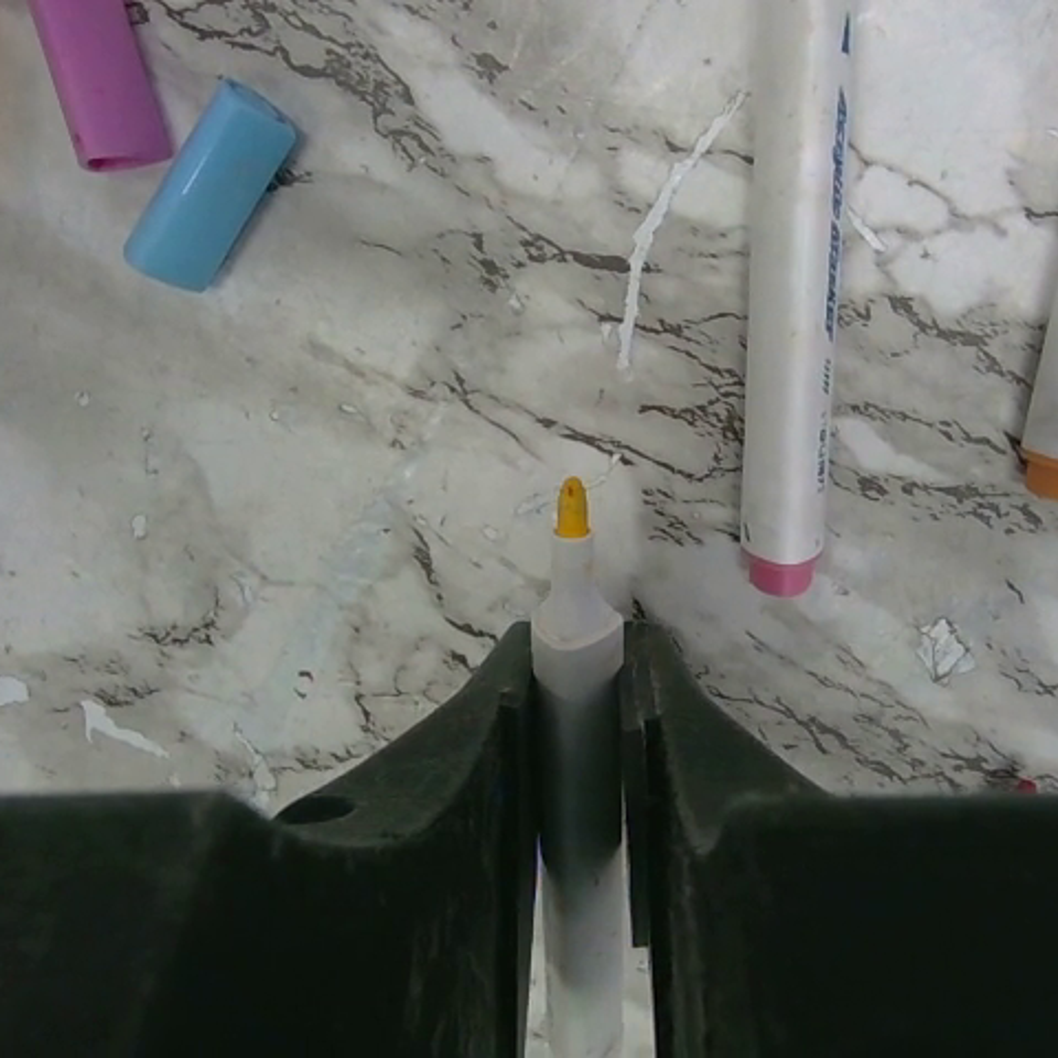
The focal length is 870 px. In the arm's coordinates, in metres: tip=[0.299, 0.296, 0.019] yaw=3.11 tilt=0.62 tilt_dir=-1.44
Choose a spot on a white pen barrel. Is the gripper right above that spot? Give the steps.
White pen barrel: pixel (578, 682)
Spot straight below the gripper: (585, 639)
Offset right in the image ~ 0.004 m
Offset up in the image ~ 0.008 m, after correcting for the viewing angle (in raw pixels, the point is below the landing spot)
Image right, in the arm's axes = (cos(yaw), sin(yaw)) = (cos(3.11), sin(3.11)) = (-1.000, 0.032)
Image up, in the arm's axes = (-sin(yaw), cos(yaw)) = (-0.032, -1.000)
Move = offset right * image right + offset up * image up = 0.004 * (-1.000, 0.032) + 0.008 * (-0.032, -1.000) = (-0.004, -0.008) m
New position = tip + move = (0.299, 0.296) + (-0.004, -0.008) = (0.295, 0.288) m
Length of the move = sqrt((-0.004)**2 + (-0.008)**2) = 0.009 m
Lined up (within 0.02 m)? 0.009 < 0.02, so yes
